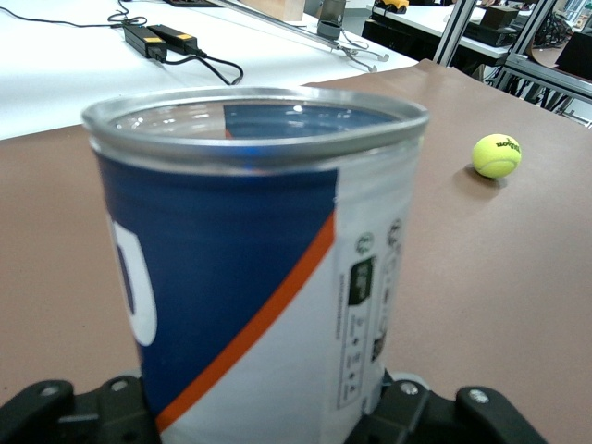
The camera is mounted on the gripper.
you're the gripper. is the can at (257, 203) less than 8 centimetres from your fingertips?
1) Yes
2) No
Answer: 2) No
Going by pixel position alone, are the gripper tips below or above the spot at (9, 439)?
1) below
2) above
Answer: 2) above
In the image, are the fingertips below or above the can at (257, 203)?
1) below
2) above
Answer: 1) below
